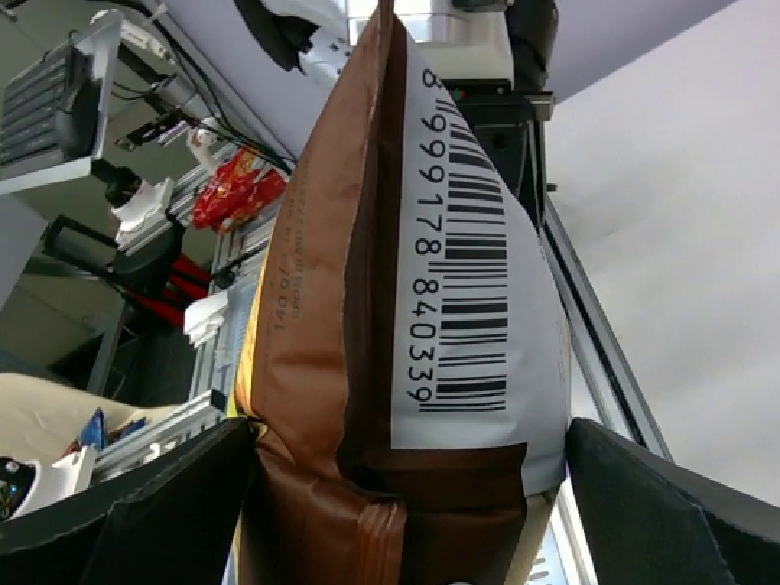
<question>Give the straight-line distance between the bag at pixel (403, 376) and the tool tip. Tell me briefly.</question>
<answer>Measured from the fingertips, the bag at pixel (403, 376) is 41 millimetres away.</answer>
